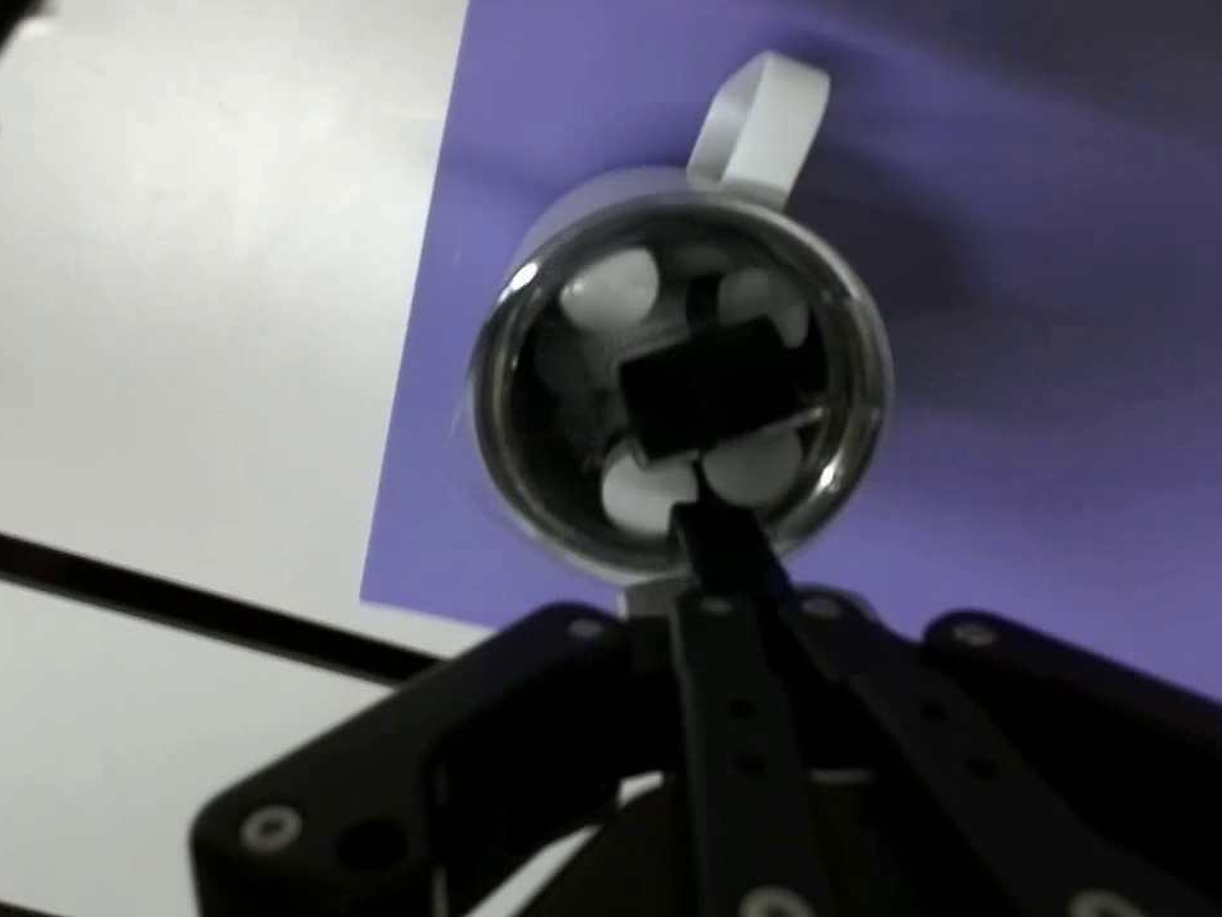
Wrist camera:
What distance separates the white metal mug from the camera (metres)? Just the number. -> 0.188
